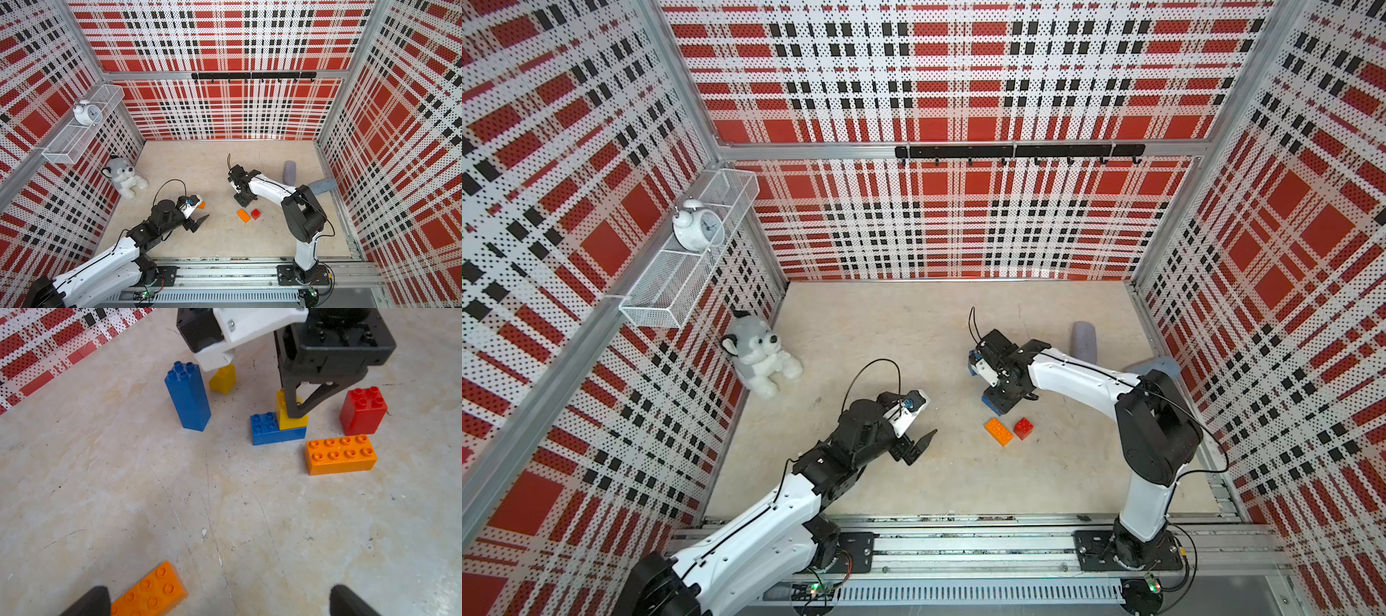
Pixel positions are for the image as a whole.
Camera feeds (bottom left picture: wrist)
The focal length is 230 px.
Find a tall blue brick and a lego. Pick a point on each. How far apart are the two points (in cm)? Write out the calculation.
Tall blue brick: pixel (187, 398), depth ≈ 27.8 cm
Lego: pixel (264, 431), depth ≈ 27.2 cm
Offset in the image plane ≈ 10.0 cm
Depth offset = 27.8 - 27.2 = 0.6 cm
Straight-line distance = sqrt(offset in the image plane^2 + depth offset^2) = sqrt(10.0^2 + 0.6^2) = 10.0 cm
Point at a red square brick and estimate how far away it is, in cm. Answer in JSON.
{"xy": [363, 410], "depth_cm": 24.2}
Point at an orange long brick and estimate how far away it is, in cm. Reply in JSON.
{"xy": [341, 455], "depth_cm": 23.8}
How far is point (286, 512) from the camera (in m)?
0.236
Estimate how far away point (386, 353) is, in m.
0.155
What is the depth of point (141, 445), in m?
0.323
